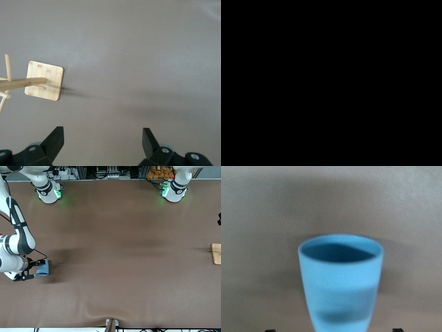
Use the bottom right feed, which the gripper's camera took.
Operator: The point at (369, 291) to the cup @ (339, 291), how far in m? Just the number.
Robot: 0.028
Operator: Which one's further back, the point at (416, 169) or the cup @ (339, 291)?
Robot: point at (416, 169)
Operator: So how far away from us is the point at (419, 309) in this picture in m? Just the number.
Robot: 0.225
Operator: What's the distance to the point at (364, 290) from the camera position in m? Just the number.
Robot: 0.163
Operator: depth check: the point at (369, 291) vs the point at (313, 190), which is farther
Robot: point at (313, 190)
